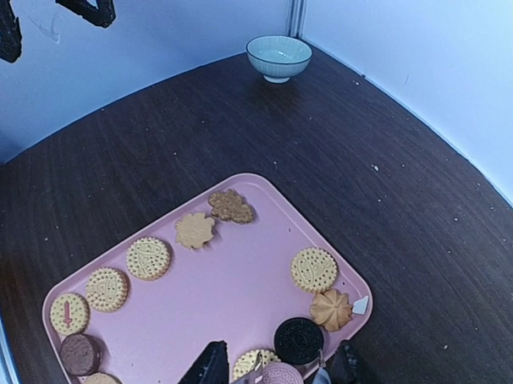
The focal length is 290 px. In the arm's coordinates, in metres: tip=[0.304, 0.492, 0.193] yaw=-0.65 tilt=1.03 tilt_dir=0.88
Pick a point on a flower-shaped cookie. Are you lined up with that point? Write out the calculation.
Flower-shaped cookie: at (195, 228)
Where the gripper would land if lowered straight down: (266, 369)
Gap right in the image ≈ -0.076 m
Gap up in the image ≈ 0.138 m
Image right, in the arm's axes = (cos(yaw), sin(yaw)) = (cos(-0.65), sin(-0.65)) = (0.796, -0.605)
Image up, in the arm's axes = (-sin(yaw), cos(yaw)) = (0.605, 0.796)
Move = gap right × image right + gap up × image up = -0.076 × (0.796, -0.605) + 0.138 × (0.605, 0.796) = (0.023, 0.156) m
Goal = tip + move = (0.304, 0.492) + (0.023, 0.156) = (0.327, 0.648) m
Length of the move = √(0.023² + 0.156²) = 0.158 m
Lined up (within 0.02 m)? 0.158 ≥ 0.02, so no
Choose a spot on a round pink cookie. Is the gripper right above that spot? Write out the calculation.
Round pink cookie: at (283, 380)
Where the gripper would land if lowered straight down: (266, 369)
Gap right in the image ≈ 0.015 m
Gap up in the image ≈ -0.010 m
Image right, in the arm's axes = (cos(yaw), sin(yaw)) = (cos(-0.65), sin(-0.65)) = (0.796, -0.605)
Image up, in the arm's axes = (-sin(yaw), cos(yaw)) = (0.605, 0.796)
Move = gap right × image right + gap up × image up = 0.015 × (0.796, -0.605) + (-0.010) × (0.605, 0.796) = (0.006, -0.017) m
Goal = tip + move = (0.304, 0.492) + (0.006, -0.017) = (0.310, 0.475) m
Length of the move = √(0.006² + (-0.017)²) = 0.018 m
Lined up (within 0.02 m)? 0.018 < 0.02, so yes
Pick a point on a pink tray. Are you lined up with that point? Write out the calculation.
Pink tray: at (228, 291)
Where the gripper would land if lowered straight down: (266, 369)
Gap right in the image ≈ -0.037 m
Gap up in the image ≈ 0.076 m
Image right, in the arm's axes = (cos(yaw), sin(yaw)) = (cos(-0.65), sin(-0.65)) = (0.796, -0.605)
Image up, in the arm's axes = (-sin(yaw), cos(yaw)) = (0.605, 0.796)
Move = gap right × image right + gap up × image up = -0.037 × (0.796, -0.605) + 0.076 × (0.605, 0.796) = (0.017, 0.083) m
Goal = tip + move = (0.304, 0.492) + (0.017, 0.083) = (0.321, 0.575) m
Length of the move = √(0.017² + 0.083²) = 0.085 m
Lined up (within 0.02 m)? 0.085 ≥ 0.02, so no
